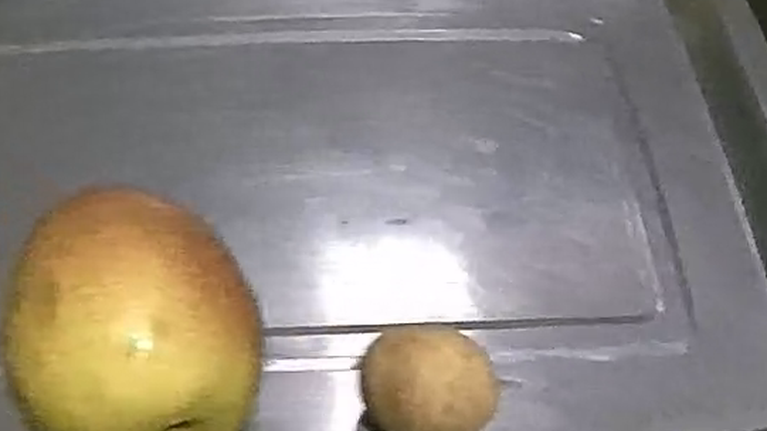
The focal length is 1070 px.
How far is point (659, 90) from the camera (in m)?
0.283
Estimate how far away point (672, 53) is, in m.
0.291
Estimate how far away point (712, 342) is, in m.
0.239
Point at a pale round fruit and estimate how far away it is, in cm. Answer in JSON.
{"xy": [430, 389], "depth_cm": 21.2}
